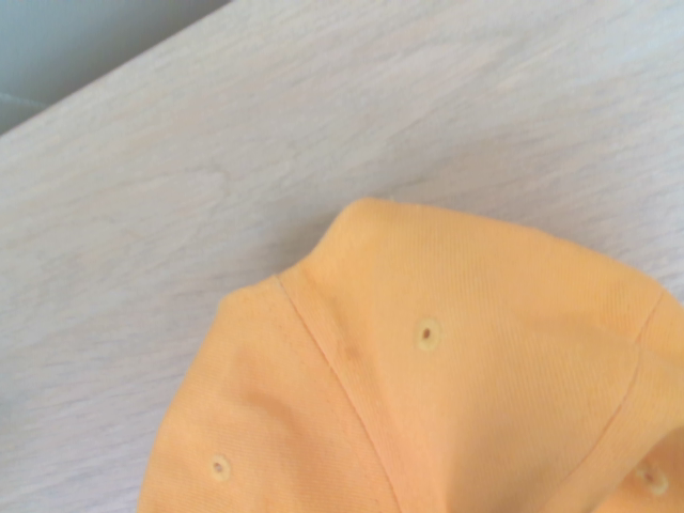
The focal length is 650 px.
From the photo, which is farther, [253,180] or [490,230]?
[253,180]

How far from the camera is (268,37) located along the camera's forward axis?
218mm

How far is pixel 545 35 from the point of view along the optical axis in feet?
0.679

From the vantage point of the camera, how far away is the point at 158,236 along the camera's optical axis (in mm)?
236

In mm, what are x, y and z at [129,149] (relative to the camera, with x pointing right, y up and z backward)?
(-76, 36, -233)

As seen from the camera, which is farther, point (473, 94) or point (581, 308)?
point (473, 94)

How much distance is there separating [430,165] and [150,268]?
108 millimetres

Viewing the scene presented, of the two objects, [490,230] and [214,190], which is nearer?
[490,230]

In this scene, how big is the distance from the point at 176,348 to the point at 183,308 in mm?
16

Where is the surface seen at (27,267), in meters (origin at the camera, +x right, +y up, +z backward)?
(-0.118, -0.006, -0.245)

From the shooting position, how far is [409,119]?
0.708ft

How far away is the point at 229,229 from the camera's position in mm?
232

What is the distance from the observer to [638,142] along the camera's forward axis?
8.00 inches

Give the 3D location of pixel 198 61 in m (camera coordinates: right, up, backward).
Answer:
(-0.050, 0.065, -0.224)

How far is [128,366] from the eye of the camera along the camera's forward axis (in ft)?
0.798

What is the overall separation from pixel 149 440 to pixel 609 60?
0.680ft

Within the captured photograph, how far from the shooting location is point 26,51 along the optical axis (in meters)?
0.349

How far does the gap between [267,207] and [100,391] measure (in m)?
0.096

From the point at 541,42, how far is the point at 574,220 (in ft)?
0.190

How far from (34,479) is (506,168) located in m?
0.212

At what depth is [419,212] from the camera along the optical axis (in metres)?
0.186
